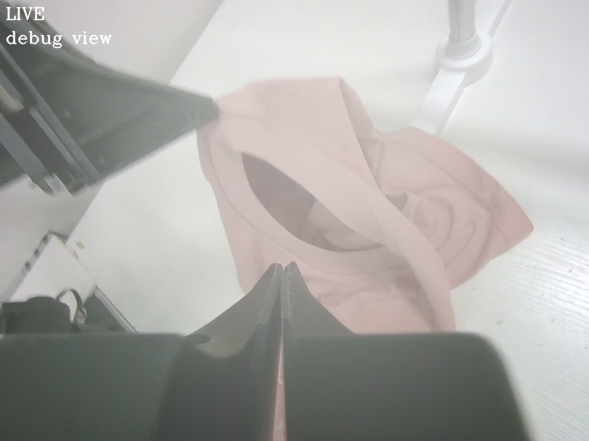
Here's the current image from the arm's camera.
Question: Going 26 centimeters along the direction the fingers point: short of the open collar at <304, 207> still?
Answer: No

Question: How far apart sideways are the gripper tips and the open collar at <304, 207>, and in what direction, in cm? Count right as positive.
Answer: 1.5

